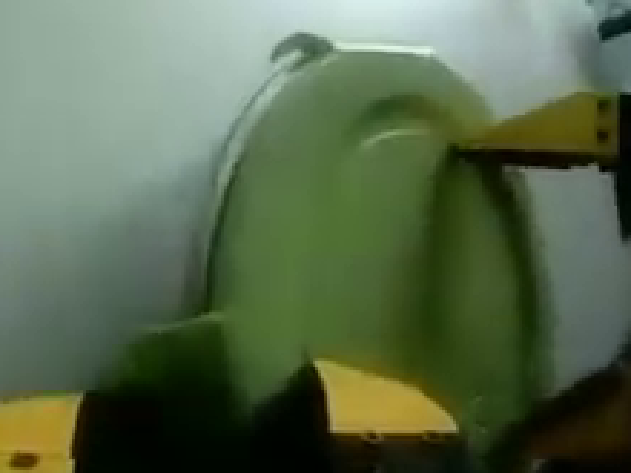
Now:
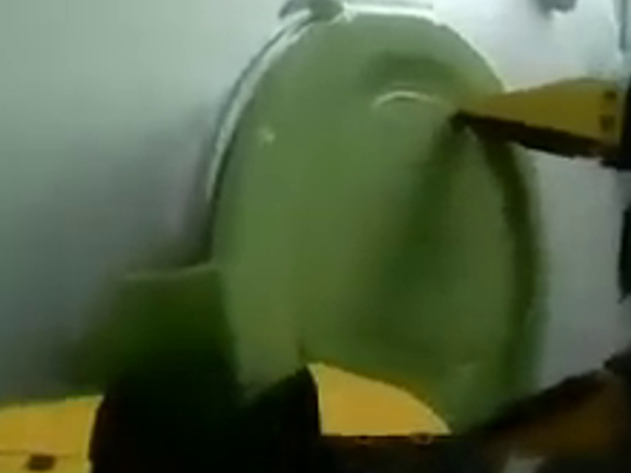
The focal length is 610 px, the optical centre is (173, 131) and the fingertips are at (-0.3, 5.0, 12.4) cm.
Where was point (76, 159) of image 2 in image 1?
[75, 221]
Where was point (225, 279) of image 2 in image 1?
[229, 328]
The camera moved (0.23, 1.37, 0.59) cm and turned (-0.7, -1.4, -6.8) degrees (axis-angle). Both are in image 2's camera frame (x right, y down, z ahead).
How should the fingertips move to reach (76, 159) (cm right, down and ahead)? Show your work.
Same point in image 1: (75, 221)
Lens distortion: small
With the camera's turn undone = (75, 221) rotated by (0.7, 1.4, 6.8) degrees = (81, 202)
Shift in y = 202 − 159 = 43 px
Pixels from centre = 202 − 131 = 71 px
Depth = (focal length × move down − pixels from centre × move ahead) / shift = (610 × 1.37 − 71 × 0.59) / 43 = (835.7 − 41.89) / 43 = 793.81 / 43 = 18.5 cm
Right of the camera = (x − centre x) × depth / focal length = (76 − 173) × 18.5 / 610 = -2.9 cm
Down from the camera = (y − centre y) × depth / focal length = (159 − 131) × 18.5 / 610 = 0.8 cm
Offset = (right, down, depth) − fingertips = (-2.9, 0.8, 18.5) − (-0.3, 5.0, 12.4) = (-2.6, -4.2, 6.1) cm
Between the fingers? no
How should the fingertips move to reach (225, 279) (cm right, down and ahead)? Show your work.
Same point in image 1: (229, 328)
Lens distortion: too large to triangulate
Depth ≈ 13.3 cm
Right of the camera = (x − centre x) × depth / focal length = (225 − 173) × 13.3 / 610 = 1.1 cm
Down from the camera = (y − centre y) × depth / focal length = (279 − 131) × 13.3 / 610 = 3.2 cm
Offset = (right, down, depth) − fingertips = (1.1, 3.2, 13.3) − (-0.3, 5.0, 12.4) = (1.4, -1.8, 0.9) cm
Between the fingers? maybe
